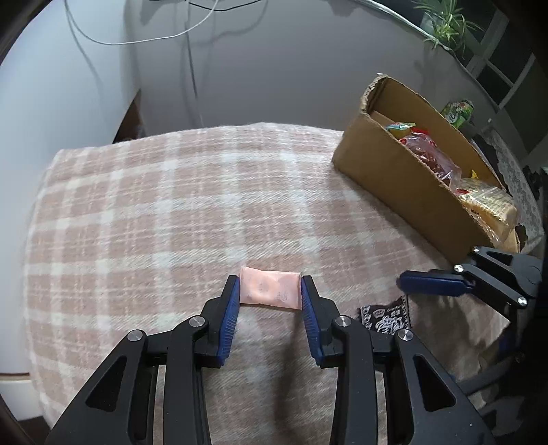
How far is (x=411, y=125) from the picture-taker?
18.6 cm

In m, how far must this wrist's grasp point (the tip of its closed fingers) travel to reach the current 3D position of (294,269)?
0.017

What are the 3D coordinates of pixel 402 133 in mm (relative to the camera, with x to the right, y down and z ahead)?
(152, -108, 189)

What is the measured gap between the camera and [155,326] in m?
0.101

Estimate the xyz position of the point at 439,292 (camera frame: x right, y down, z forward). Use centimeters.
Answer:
(12.3, 4.7, 11.1)

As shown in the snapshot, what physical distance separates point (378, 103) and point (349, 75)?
0.384m

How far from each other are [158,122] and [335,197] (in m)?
0.607

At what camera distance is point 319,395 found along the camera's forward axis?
0.098 m

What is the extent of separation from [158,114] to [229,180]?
0.546 metres

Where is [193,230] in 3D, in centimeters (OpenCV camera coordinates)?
(-4.9, 0.2, 13.0)

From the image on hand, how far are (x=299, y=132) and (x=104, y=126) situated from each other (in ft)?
1.165

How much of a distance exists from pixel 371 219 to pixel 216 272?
0.126 m

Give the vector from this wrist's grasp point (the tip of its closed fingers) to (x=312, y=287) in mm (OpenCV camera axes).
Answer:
(22, -3, -25)

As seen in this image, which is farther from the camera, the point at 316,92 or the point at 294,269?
the point at 316,92

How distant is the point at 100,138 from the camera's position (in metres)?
0.257

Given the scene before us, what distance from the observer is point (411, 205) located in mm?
144

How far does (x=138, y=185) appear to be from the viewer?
0.135 metres

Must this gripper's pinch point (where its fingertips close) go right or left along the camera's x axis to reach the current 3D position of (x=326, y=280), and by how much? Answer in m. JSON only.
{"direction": "right", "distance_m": 0.037}

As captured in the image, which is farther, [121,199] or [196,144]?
[196,144]

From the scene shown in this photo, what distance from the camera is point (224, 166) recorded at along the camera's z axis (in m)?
0.154

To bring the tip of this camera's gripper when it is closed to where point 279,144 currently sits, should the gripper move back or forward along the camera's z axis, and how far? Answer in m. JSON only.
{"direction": "forward", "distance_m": 0.043}

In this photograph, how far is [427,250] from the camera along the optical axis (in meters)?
0.158

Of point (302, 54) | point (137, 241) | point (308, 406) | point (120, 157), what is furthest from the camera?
point (302, 54)

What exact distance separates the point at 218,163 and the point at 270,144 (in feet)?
0.160

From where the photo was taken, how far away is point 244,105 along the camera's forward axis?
54.1cm

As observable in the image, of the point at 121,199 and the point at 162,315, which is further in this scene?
the point at 121,199

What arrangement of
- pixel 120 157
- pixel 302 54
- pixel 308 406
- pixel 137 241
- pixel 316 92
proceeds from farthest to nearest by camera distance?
pixel 316 92, pixel 302 54, pixel 120 157, pixel 137 241, pixel 308 406
